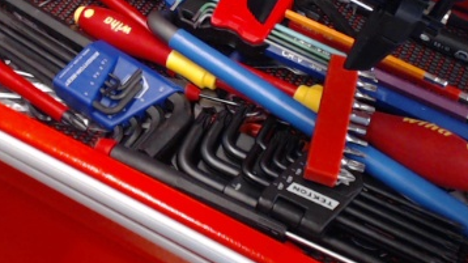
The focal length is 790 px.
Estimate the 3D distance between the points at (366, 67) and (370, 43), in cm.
1.7
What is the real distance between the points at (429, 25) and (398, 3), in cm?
1.7
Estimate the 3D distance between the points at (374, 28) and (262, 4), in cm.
5.4
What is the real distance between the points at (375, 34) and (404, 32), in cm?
1.4
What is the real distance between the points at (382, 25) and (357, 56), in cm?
2.7
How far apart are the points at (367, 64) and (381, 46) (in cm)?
1.6
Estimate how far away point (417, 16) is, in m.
0.34
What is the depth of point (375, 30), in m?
0.35
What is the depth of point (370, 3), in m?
0.36
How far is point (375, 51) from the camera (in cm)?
36.2
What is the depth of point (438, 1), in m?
0.34
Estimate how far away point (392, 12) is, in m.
0.34
